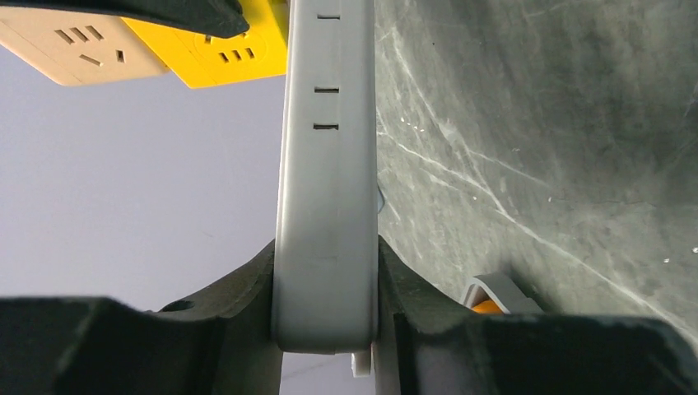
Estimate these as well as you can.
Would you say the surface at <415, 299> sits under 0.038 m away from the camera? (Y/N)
N

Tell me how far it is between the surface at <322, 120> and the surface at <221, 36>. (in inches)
roughly 2.5 in

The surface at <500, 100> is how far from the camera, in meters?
roughly 0.180 m

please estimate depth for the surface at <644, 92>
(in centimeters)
roughly 11.8 cm

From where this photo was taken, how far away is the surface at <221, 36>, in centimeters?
roughly 14.0 cm

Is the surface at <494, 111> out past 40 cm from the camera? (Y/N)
N

